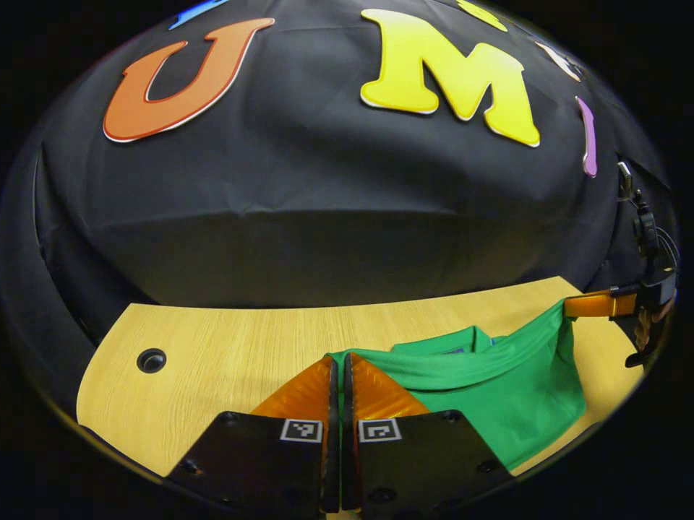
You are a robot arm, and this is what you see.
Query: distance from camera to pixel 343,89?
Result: Roughly 21 centimetres from the viewpoint.
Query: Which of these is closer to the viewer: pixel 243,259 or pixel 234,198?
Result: Pixel 234,198 is closer to the camera.
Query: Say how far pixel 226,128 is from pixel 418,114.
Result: Best guess: 25 centimetres.
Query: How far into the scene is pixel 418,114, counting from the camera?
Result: I'd say 24 centimetres.
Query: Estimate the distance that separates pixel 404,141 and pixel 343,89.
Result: The distance is about 11 centimetres.
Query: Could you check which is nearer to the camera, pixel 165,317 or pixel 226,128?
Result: Pretty sure it's pixel 226,128.
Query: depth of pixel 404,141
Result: 25 centimetres.
